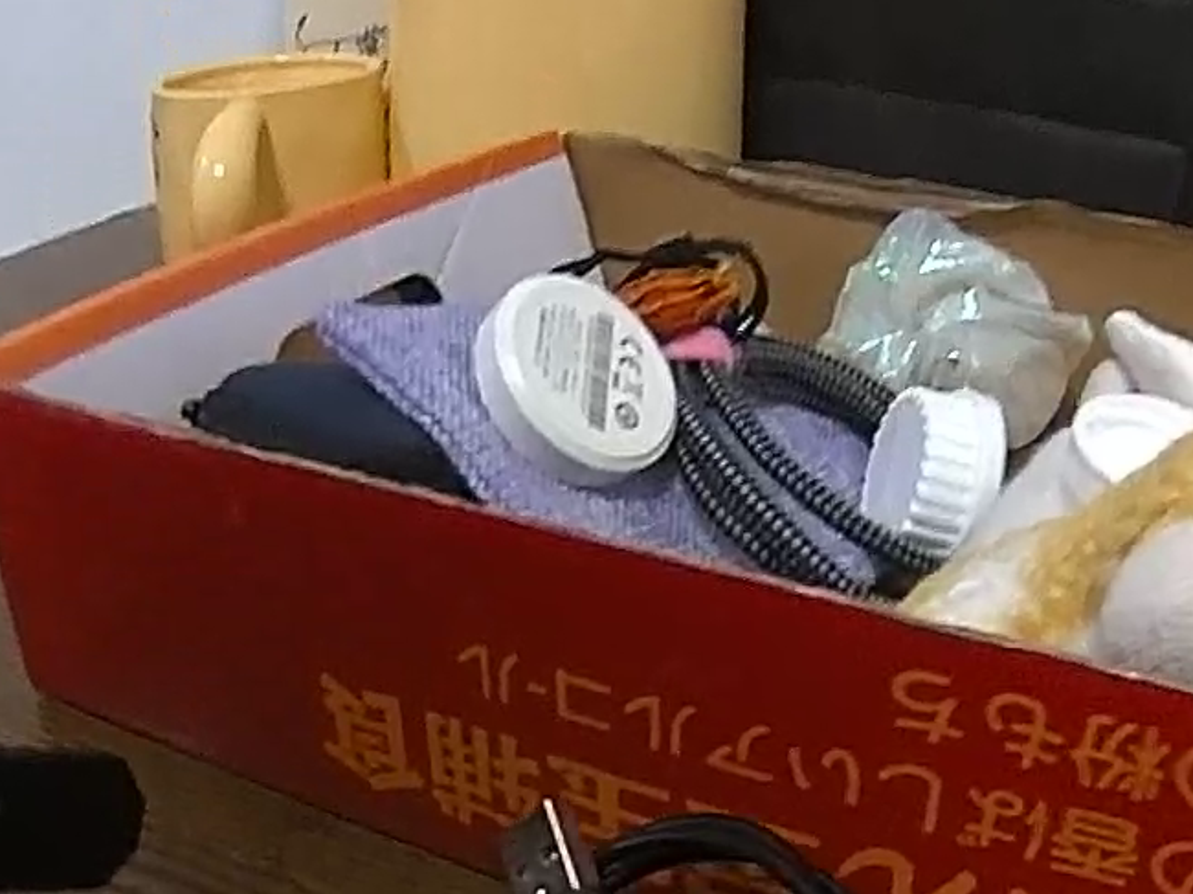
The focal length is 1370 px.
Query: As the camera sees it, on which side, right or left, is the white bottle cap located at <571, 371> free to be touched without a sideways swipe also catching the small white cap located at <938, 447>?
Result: left
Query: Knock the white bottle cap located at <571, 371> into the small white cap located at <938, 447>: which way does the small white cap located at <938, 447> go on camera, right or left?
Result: right
